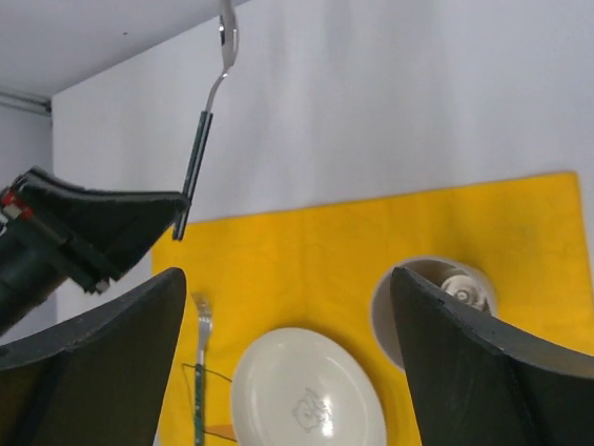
What's the distance from my viewpoint to the plate @ (308, 405)? Tell me briefly.
Estimated at 47.2cm.
What's the distance from my viewpoint to the spot at (124, 417)? Tell me briefly.
Estimated at 9.6cm.
What's the distance from my viewpoint to the spot at (8, 92)? Tell me briefly.
Estimated at 78.5cm.
What's the distance from my viewpoint to the spot at (28, 126)? Tell me briefly.
Estimated at 82.7cm.
